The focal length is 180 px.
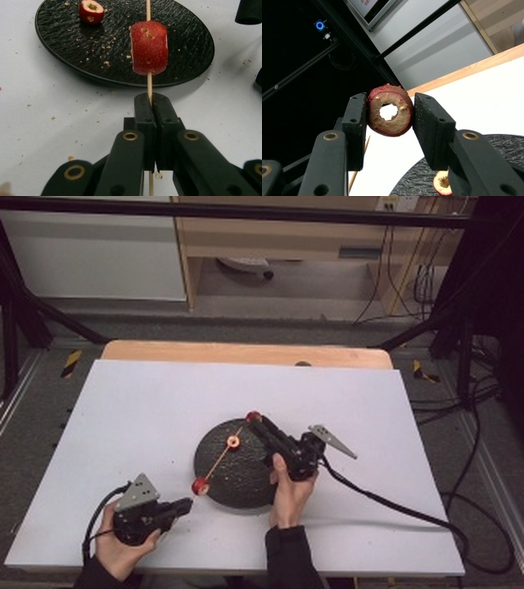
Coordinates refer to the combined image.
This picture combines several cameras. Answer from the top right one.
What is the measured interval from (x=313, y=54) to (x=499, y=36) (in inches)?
53.20

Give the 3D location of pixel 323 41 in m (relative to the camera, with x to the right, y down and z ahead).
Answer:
(-0.530, -0.436, 1.315)

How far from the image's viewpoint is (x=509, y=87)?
0.279m

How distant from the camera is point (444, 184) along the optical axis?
0.187m

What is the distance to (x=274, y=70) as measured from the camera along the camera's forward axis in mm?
1060

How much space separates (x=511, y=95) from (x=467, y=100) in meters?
0.071

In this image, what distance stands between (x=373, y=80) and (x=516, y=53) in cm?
122.2

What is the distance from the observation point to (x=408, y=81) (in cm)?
171.6

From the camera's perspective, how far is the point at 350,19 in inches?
52.37

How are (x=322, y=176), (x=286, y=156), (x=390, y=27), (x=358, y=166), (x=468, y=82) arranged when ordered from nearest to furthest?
(x=322, y=176)
(x=358, y=166)
(x=468, y=82)
(x=286, y=156)
(x=390, y=27)

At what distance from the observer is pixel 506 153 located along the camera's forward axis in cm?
18.0

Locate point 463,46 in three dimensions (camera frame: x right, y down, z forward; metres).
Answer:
(0.514, -0.375, 1.348)

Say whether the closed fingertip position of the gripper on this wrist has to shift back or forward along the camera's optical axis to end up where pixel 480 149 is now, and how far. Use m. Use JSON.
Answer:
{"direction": "back", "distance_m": 0.049}

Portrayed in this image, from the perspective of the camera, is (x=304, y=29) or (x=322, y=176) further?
(x=304, y=29)

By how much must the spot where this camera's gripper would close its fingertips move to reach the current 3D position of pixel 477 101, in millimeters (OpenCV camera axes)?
(138, 0, 189)

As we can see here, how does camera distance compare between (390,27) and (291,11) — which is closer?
(291,11)

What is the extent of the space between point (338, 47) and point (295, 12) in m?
0.379

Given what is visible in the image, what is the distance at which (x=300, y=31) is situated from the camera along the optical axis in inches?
47.89

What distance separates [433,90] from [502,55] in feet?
0.524

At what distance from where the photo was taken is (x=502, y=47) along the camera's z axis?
1.354 meters

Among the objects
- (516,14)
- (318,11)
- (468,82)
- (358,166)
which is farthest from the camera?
(318,11)

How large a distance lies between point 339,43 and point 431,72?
2.632 ft

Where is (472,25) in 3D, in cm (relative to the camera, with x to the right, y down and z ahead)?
(53.3, -49.4, 125.5)

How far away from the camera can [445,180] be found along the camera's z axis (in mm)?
189

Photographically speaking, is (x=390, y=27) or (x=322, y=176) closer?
(x=322, y=176)

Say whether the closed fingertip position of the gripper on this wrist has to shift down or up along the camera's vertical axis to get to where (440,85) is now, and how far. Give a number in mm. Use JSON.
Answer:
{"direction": "up", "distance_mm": 39}

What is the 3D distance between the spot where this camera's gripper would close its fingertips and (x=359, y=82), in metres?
1.367
